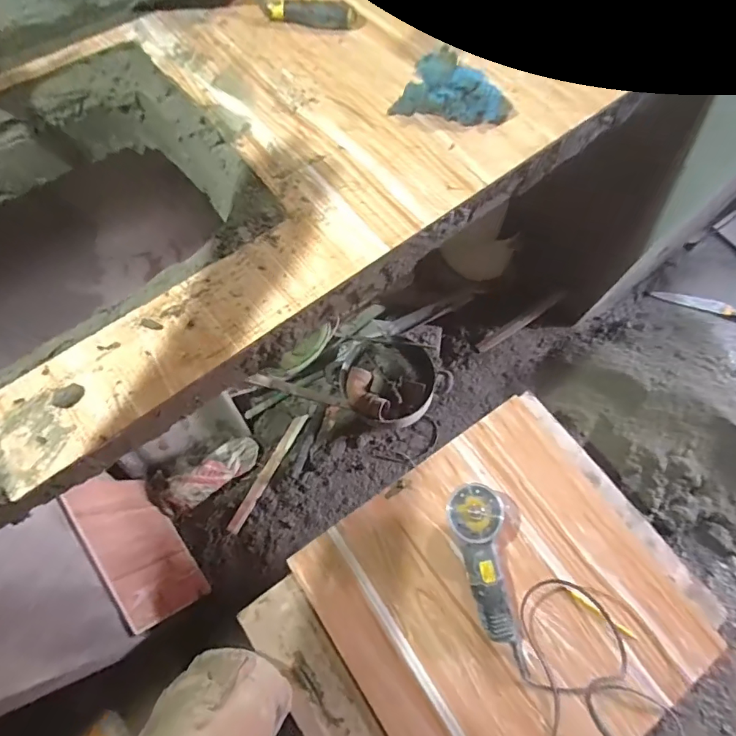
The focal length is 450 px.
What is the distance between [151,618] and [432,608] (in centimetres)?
58.4

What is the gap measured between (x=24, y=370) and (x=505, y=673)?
0.930 m

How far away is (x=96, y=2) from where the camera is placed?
67.3cm

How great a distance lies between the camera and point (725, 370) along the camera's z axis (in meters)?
1.624

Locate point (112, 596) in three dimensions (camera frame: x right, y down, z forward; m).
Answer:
(-0.512, 0.458, 0.912)

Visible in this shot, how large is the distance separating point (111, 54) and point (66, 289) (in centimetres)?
56.4

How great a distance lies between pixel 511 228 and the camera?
1.421 meters

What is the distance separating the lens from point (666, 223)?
1.159 m

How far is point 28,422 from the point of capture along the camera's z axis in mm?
447

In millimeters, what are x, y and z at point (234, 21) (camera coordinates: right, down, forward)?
(-205, -533, 701)

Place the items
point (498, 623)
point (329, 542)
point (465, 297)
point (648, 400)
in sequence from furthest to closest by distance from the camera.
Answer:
point (465, 297) > point (648, 400) > point (329, 542) > point (498, 623)

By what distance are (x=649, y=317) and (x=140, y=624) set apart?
1.861 m

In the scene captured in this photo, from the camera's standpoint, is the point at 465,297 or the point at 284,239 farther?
the point at 465,297

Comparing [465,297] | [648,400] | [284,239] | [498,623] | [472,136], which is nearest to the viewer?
[284,239]

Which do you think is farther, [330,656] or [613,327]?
[613,327]

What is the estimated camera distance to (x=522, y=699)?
84.9 cm

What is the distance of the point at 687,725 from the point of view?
1.238 meters

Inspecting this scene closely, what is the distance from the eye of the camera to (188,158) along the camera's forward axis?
0.668 m

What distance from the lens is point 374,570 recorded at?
93.9cm

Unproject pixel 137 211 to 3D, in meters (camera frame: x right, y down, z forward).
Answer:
(-0.550, -0.373, 1.085)

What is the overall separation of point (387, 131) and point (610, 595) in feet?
3.202

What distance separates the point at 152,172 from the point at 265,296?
2.541ft

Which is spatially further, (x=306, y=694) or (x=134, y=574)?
(x=134, y=574)
